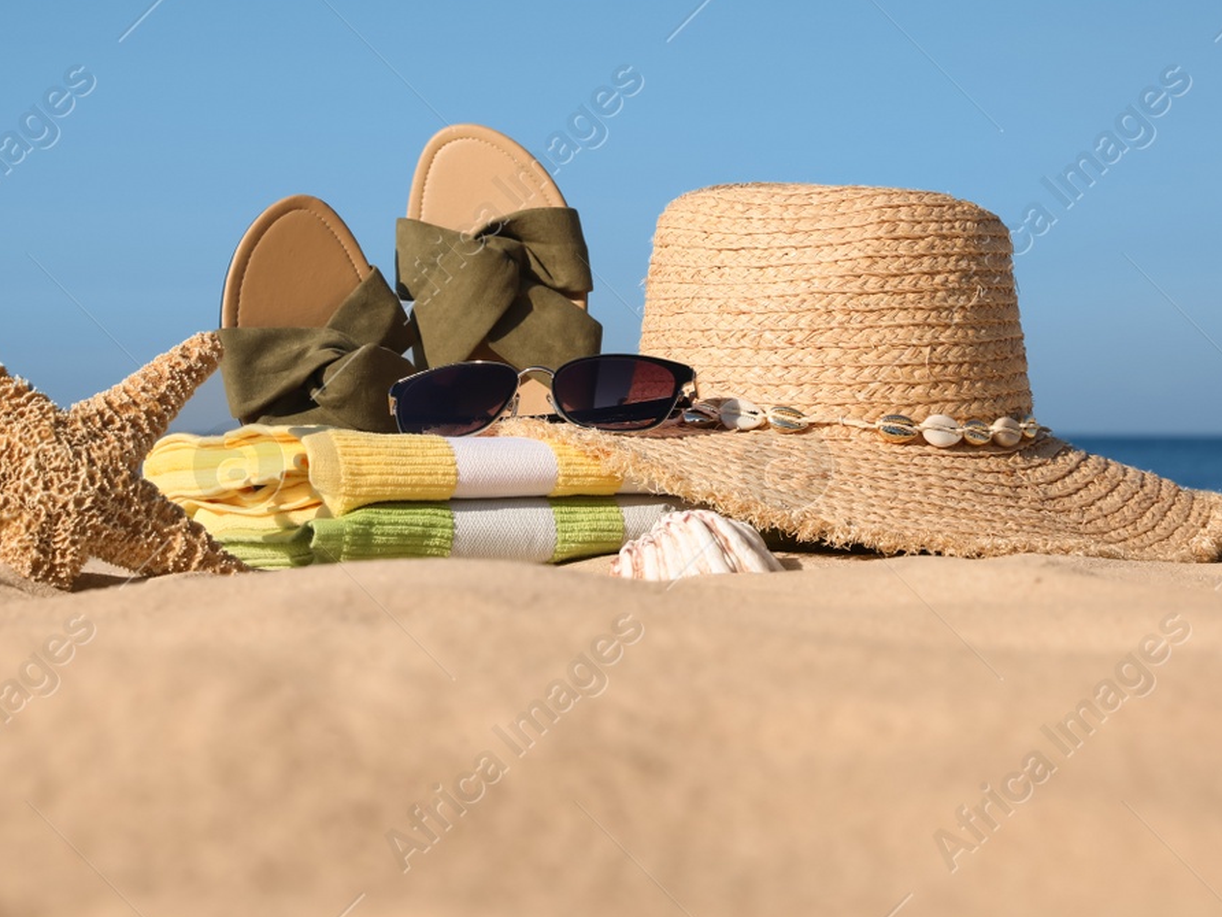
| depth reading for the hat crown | 896 mm. |
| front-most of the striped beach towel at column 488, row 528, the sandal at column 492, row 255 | The striped beach towel. |
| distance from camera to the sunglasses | 890 mm. |
